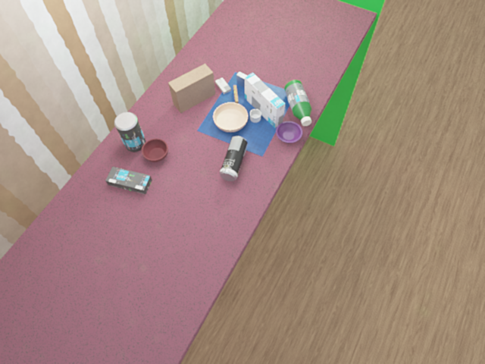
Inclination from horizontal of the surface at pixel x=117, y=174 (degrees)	0
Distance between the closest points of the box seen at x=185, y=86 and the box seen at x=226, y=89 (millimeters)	25
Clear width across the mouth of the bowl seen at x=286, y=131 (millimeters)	73
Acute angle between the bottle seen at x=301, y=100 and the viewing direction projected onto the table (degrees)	12
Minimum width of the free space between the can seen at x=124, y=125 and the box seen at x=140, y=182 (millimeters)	75
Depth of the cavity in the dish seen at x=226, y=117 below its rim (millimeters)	22
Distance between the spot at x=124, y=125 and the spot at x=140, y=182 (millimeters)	169
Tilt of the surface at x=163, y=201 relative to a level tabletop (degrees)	0
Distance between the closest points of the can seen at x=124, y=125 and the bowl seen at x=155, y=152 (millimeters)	9
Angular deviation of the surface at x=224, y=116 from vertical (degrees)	90
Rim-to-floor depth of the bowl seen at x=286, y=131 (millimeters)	19
